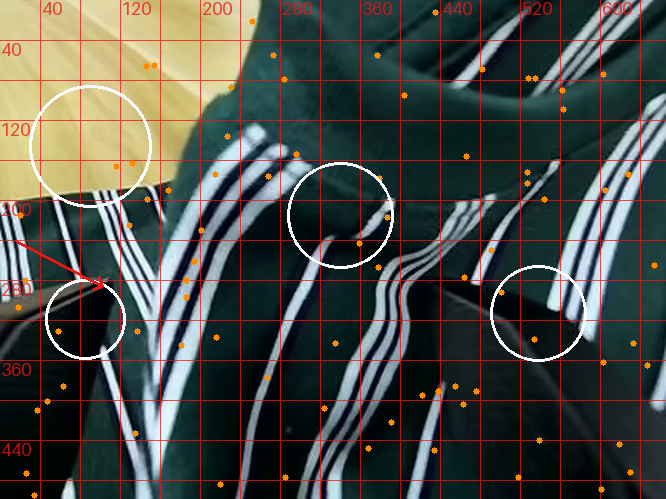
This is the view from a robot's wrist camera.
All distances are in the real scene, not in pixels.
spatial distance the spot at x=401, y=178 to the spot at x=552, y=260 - 5.0 centimeters.
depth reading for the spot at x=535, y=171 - 9.5 centimeters.
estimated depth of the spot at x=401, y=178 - 8.4 centimeters.
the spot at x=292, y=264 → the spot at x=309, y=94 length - 3.0 centimeters.
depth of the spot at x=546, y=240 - 11.4 centimeters.
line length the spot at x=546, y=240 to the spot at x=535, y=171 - 2.5 centimeters.
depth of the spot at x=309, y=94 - 7.8 centimeters.
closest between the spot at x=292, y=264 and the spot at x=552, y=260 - The spot at x=292, y=264.
